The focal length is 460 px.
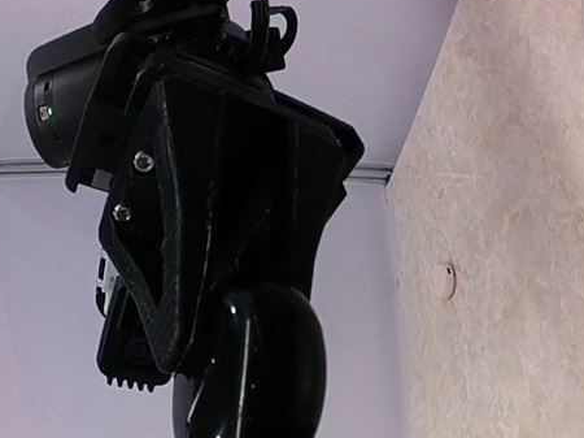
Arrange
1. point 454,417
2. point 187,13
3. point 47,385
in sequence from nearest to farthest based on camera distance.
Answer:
1. point 187,13
2. point 454,417
3. point 47,385

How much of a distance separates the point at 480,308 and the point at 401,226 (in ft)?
1.09

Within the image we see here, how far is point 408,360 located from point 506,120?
44.0 centimetres

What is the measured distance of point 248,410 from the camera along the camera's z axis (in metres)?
0.08

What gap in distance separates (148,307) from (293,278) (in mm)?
39

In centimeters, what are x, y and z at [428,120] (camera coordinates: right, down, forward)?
(21.3, -15.4, 68.3)

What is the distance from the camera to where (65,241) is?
851mm

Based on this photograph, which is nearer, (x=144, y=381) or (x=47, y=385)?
(x=144, y=381)

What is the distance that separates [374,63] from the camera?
742 mm

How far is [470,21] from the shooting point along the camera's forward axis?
524 mm

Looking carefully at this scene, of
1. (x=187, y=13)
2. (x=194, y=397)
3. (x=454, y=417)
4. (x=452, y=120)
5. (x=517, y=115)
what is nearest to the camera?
(x=194, y=397)

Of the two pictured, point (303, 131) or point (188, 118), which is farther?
point (303, 131)

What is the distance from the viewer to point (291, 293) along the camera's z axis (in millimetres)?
92

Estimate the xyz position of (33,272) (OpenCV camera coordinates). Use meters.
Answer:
(-0.514, 0.100, 0.808)

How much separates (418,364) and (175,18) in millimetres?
618

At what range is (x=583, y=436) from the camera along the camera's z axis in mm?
279

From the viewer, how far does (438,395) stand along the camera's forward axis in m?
0.58

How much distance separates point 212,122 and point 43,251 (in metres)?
0.86

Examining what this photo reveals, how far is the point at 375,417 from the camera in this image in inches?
28.38

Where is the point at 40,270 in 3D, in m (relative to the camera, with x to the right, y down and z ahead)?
(-0.497, 0.097, 0.812)

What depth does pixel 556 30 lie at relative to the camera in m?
0.34

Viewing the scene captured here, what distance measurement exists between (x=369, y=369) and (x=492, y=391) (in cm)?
34.9
